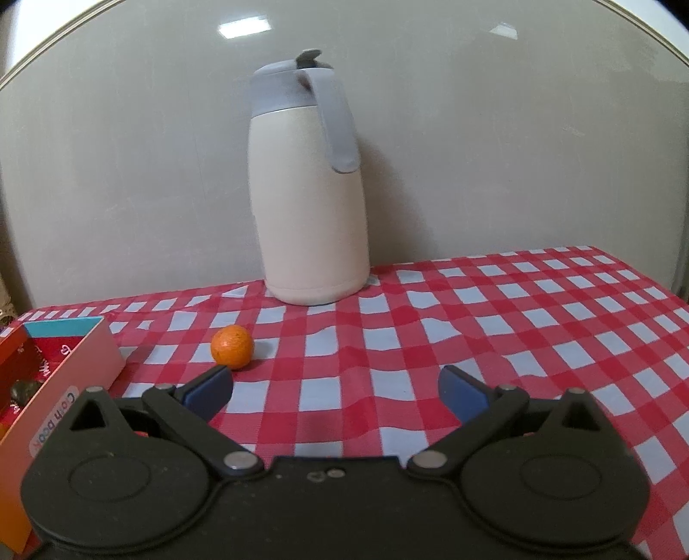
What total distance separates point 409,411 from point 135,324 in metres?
0.345

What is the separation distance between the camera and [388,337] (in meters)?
0.285

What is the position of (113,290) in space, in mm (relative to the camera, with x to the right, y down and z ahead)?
(-411, -5, 486)

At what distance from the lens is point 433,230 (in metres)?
0.462

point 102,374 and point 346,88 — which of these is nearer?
point 102,374

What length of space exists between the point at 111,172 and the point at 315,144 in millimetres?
373

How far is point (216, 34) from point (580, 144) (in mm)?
618

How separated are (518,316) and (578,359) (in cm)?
8.4

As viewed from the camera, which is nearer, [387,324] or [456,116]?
[387,324]

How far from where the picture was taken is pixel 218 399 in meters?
0.113

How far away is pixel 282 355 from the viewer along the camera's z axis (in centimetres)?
27.6

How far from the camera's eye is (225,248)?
46.5 cm

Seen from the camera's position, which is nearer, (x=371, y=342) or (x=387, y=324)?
(x=371, y=342)

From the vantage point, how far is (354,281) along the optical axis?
357 mm

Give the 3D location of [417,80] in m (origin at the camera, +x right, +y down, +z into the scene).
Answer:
(0.113, -0.299, 0.369)

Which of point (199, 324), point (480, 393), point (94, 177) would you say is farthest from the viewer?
point (94, 177)

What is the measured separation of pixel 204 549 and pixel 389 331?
10.52 inches

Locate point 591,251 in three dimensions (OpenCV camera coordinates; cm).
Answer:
(42.9, -7.0, 41.1)

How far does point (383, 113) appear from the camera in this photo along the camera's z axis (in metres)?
0.391

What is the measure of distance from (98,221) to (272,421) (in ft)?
1.585

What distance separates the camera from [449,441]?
0.062 m

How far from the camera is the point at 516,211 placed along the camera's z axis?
449 millimetres

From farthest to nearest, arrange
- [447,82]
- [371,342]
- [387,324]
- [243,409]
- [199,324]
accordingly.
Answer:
[447,82] → [199,324] → [387,324] → [371,342] → [243,409]
